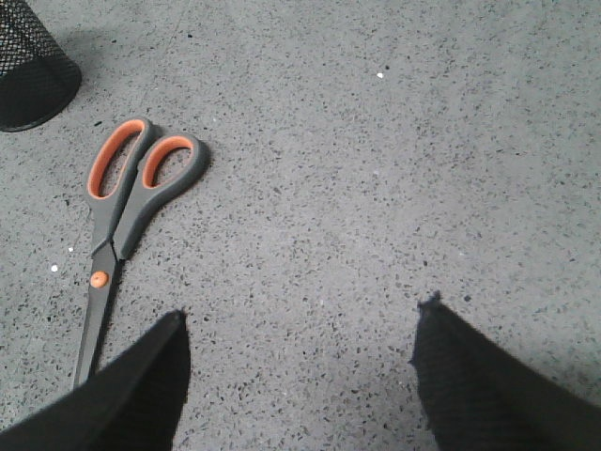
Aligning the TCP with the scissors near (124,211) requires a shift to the left.
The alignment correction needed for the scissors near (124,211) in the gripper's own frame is 111 millimeters left and 28 millimeters down.
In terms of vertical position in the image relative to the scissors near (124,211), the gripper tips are further down.
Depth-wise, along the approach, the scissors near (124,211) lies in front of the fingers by 175 millimeters.
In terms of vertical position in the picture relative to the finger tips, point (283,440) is further down.
